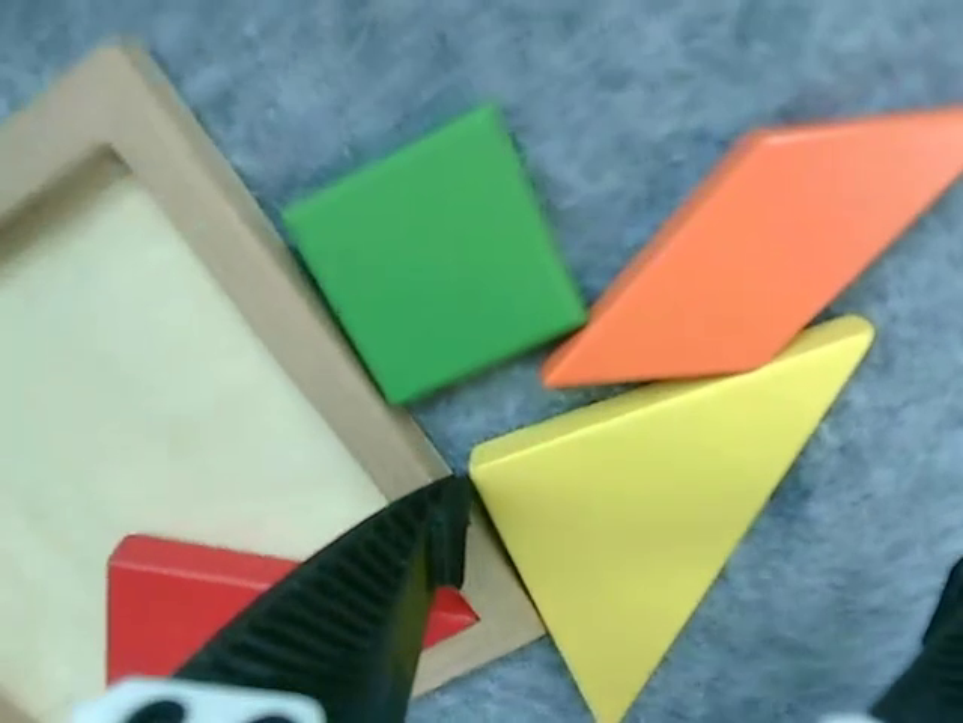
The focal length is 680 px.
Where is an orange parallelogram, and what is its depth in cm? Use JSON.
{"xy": [804, 204], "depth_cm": 9.4}
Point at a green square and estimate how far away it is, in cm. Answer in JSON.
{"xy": [429, 252], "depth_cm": 9.8}
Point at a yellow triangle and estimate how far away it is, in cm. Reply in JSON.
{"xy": [620, 500], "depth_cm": 11.5}
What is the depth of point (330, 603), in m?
0.088
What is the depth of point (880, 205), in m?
0.094
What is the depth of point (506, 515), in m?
0.117
